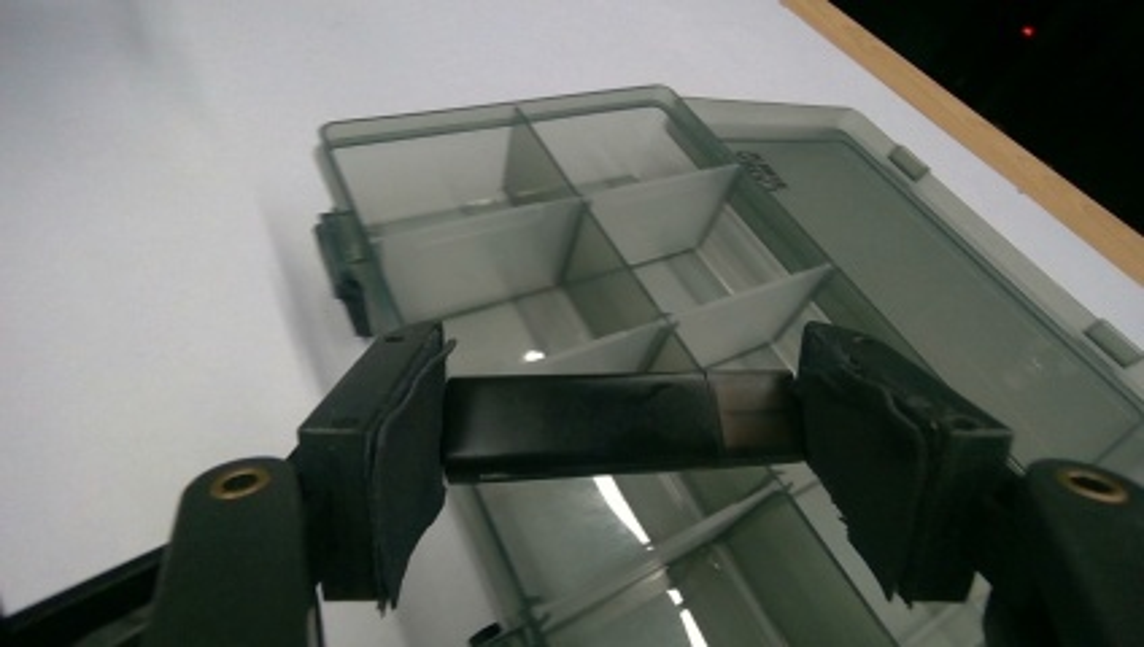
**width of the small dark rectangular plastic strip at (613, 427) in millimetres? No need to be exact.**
14 mm.

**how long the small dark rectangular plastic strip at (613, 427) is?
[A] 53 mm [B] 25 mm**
[A] 53 mm

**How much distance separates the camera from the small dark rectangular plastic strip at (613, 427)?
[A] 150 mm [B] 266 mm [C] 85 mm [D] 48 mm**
[C] 85 mm

